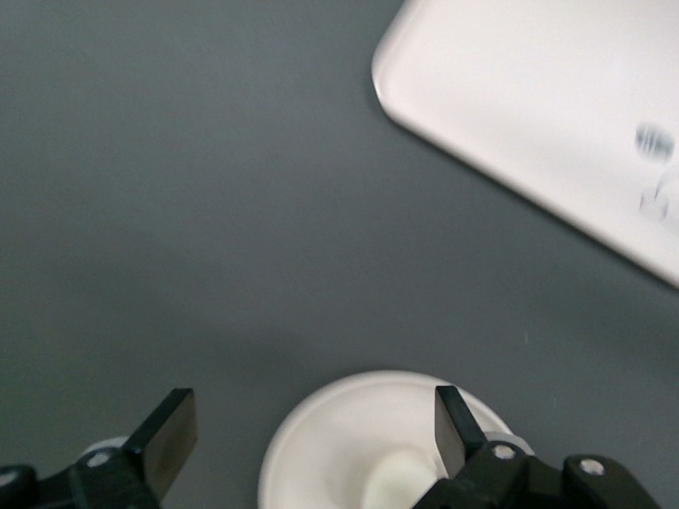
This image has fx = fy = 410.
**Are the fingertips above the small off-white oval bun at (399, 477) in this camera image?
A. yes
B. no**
A. yes

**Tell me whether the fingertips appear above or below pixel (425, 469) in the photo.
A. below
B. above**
B. above

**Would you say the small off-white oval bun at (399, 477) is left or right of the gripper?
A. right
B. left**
A. right

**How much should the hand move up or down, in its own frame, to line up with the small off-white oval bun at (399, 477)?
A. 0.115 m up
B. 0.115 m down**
B. 0.115 m down

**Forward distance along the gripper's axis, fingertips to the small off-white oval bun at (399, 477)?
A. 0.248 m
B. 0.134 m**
B. 0.134 m

